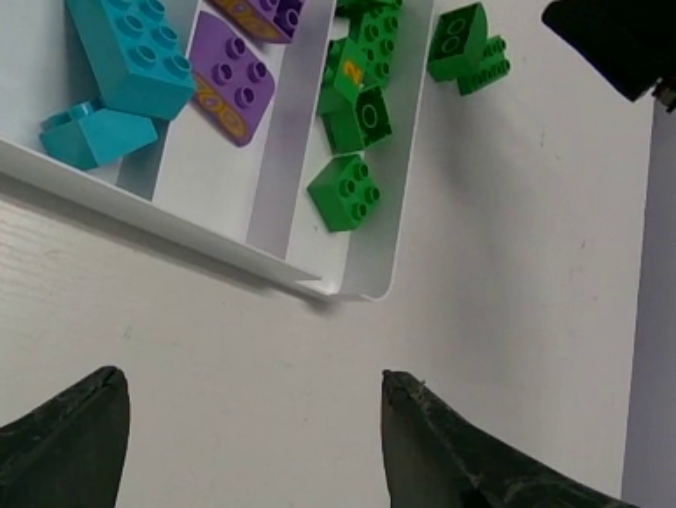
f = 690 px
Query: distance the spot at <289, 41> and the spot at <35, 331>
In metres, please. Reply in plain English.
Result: About 0.193 meters apart.
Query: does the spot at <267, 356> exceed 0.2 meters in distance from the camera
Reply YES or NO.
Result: YES
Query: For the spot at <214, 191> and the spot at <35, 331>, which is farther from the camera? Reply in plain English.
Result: Probably the spot at <214, 191>.
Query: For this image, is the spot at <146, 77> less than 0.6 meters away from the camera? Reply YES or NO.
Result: YES
